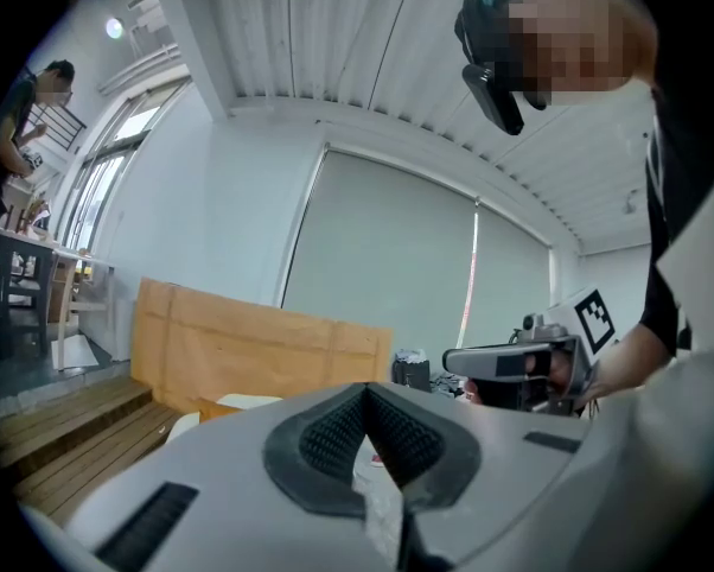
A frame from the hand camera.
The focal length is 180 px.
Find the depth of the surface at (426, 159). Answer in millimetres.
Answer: 1521 mm
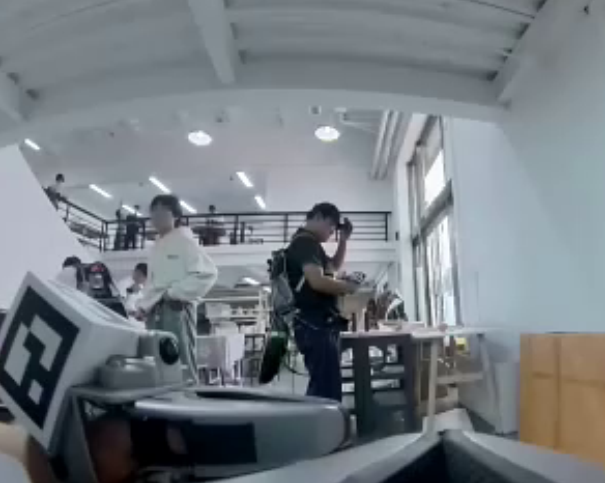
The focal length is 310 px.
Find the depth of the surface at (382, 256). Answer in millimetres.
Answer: 5545 mm
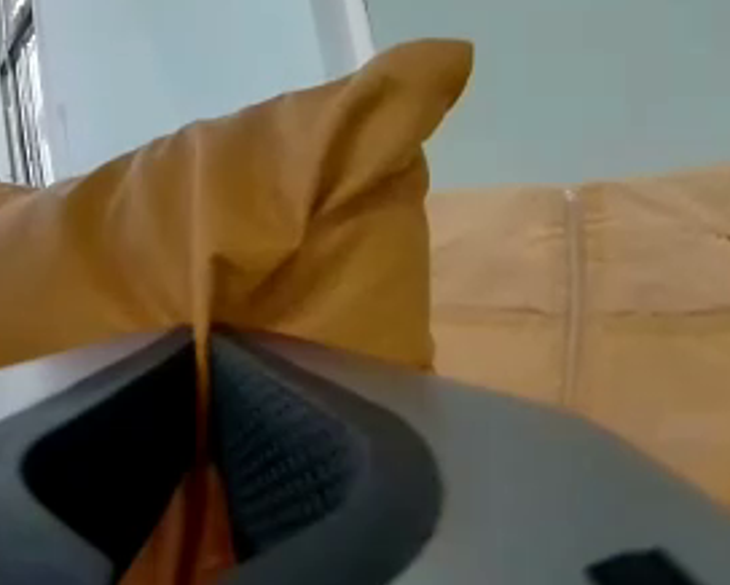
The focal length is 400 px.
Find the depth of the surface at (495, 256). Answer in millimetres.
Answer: 741 mm
